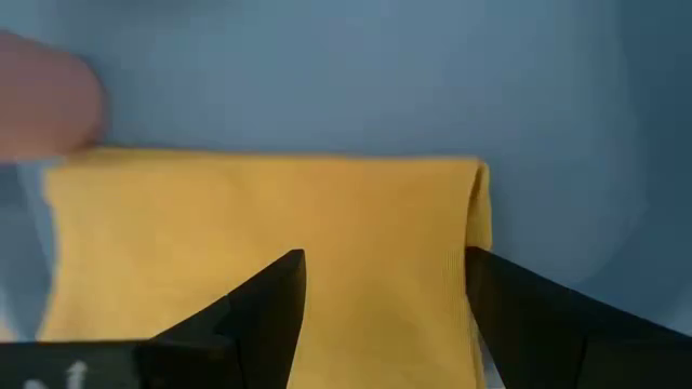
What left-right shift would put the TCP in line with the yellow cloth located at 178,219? Left 9 cm
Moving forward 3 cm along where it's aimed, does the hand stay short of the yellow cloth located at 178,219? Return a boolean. True
